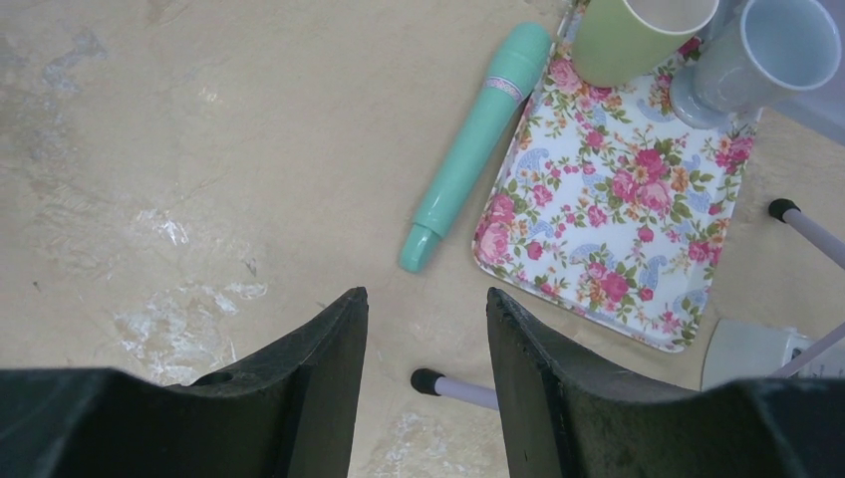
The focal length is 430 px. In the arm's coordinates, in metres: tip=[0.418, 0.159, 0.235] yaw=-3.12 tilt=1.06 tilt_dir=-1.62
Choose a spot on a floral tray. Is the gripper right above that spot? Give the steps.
Floral tray: pixel (603, 226)
Spot straight below the gripper: (395, 338)
Offset right in the image ≈ 0.184 m
Offset up in the image ≈ 0.098 m
Image right, in the arm's axes = (cos(yaw), sin(yaw)) = (cos(-3.12), sin(-3.12)) = (-1.000, -0.022)
Image up, in the arm's axes = (-sin(yaw), cos(yaw)) = (0.022, -1.000)
Move = offset right × image right + offset up × image up = 0.184 × (-1.000, -0.022) + 0.098 × (0.022, -1.000) = (-0.182, -0.102) m
Goal = tip + move = (0.418, 0.159) + (-0.182, -0.102) = (0.236, 0.057) m
Distance to move = √((-0.182)² + (-0.102)²) = 0.209 m
Lined up (within 0.02 m)? 0.209 ≥ 0.02, so no
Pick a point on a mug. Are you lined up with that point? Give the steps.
Mug: pixel (775, 60)
Spot straight below the gripper: (395, 338)
Offset right in the image ≈ 0.312 m
Offset up in the image ≈ 0.227 m
Image right, in the arm's axes = (cos(yaw), sin(yaw)) = (cos(-3.12), sin(-3.12)) = (-1.000, -0.022)
Image up, in the arm's axes = (-sin(yaw), cos(yaw)) = (0.022, -1.000)
Move = offset right × image right + offset up × image up = 0.312 × (-1.000, -0.022) + 0.227 × (0.022, -1.000) = (-0.307, -0.234) m
Goal = tip + move = (0.418, 0.159) + (-0.307, -0.234) = (0.111, -0.075) m
Distance to move = √((-0.307)² + (-0.234)²) = 0.386 m
Lined up (within 0.02 m)? 0.386 ≥ 0.02, so no
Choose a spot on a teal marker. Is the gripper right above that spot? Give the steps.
Teal marker: pixel (514, 70)
Spot straight below the gripper: (395, 338)
Offset right in the image ≈ 0.091 m
Offset up in the image ≈ 0.215 m
Image right, in the arm's axes = (cos(yaw), sin(yaw)) = (cos(-3.12), sin(-3.12)) = (-1.000, -0.022)
Image up, in the arm's axes = (-sin(yaw), cos(yaw)) = (0.022, -1.000)
Move = offset right × image right + offset up × image up = 0.091 × (-1.000, -0.022) + 0.215 × (0.022, -1.000) = (-0.086, -0.217) m
Goal = tip + move = (0.418, 0.159) + (-0.086, -0.217) = (0.332, -0.058) m
Distance to move = √((-0.086)² + (-0.217)²) = 0.233 m
Lined up (within 0.02 m)? 0.233 ≥ 0.02, so no
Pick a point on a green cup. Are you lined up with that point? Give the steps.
Green cup: pixel (632, 30)
Spot straight below the gripper: (395, 338)
Offset right in the image ≈ 0.164 m
Offset up in the image ≈ 0.218 m
Image right, in the arm's axes = (cos(yaw), sin(yaw)) = (cos(-3.12), sin(-3.12)) = (-1.000, -0.022)
Image up, in the arm's axes = (-sin(yaw), cos(yaw)) = (0.022, -1.000)
Move = offset right × image right + offset up × image up = 0.164 × (-1.000, -0.022) + 0.218 × (0.022, -1.000) = (-0.159, -0.222) m
Goal = tip + move = (0.418, 0.159) + (-0.159, -0.222) = (0.259, -0.063) m
Distance to move = √((-0.159)² + (-0.222)²) = 0.273 m
Lined up (within 0.02 m)? 0.273 ≥ 0.02, so no
